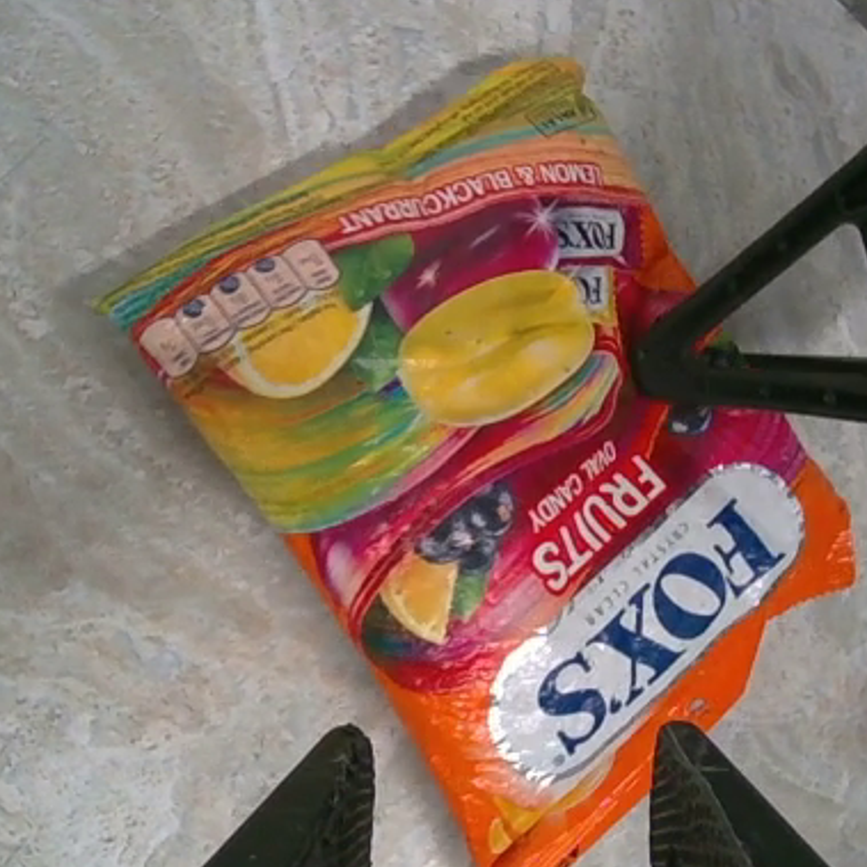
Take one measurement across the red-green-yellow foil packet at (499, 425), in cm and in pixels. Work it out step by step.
Actual size ≈ 15.7 cm
Edges: (328, 170), (699, 723)
Size in the image = √((699 - 328)² + (723 - 170)²) = 666 px
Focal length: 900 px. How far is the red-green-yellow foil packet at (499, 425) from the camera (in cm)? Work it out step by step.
Distance = focal length × actual size / size in the image = 900 × 15.7 / 666 = 21.2 cm
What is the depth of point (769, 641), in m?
0.252
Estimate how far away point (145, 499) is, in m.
0.191
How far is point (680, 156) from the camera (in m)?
0.264
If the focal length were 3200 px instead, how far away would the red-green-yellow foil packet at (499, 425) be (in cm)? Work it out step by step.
Distance = focal length × actual size / size in the image = 3200 × 15.7 / 666 = 75.4 cm
